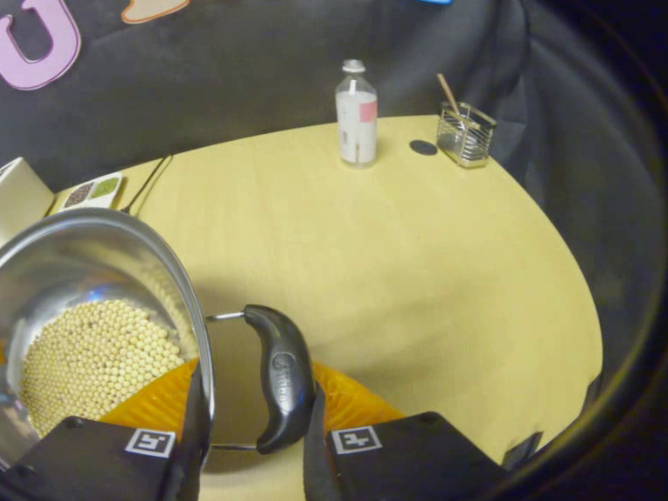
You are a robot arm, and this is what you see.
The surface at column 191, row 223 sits 37.3 cm from the camera.
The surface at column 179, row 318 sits 15.8 cm from the camera.
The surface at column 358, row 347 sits 27.2 cm from the camera.
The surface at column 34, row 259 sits 13.2 cm from the camera.
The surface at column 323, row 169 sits 44.9 cm from the camera.
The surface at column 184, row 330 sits 15.7 cm from the camera.
